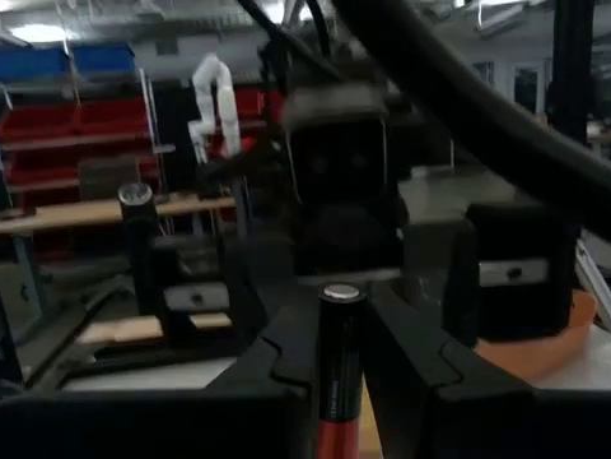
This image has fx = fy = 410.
Is the battery @ (339, 370) further back in the scene than the point at (299, 114)?
1. No
2. Yes
1
From this vantage point, how far off is the point at (326, 106)?
1. 0.58m
2. 0.39m
3. 0.27m
4. 0.18m
4
Which lies at the greater depth: the point at (480, 28) or the point at (197, 370)?
1. the point at (480, 28)
2. the point at (197, 370)
1
Please give distance of the point at (197, 370) from the point at (70, 166).
1. 3.44m
2. 0.90m
3. 0.46m
4. 1.76m
1
Could you figure out which of the point at (605, 379) and the point at (83, 328) is farther away?
1. the point at (605, 379)
2. the point at (83, 328)
2
Now find how far the battery @ (339, 370) is from the point at (480, 28).
1. 3.78m
2. 9.65m
3. 15.42m
4. 6.04m
4
How far back from the lens is the point at (70, 166)?
1. 5.59m
2. 3.39m
2
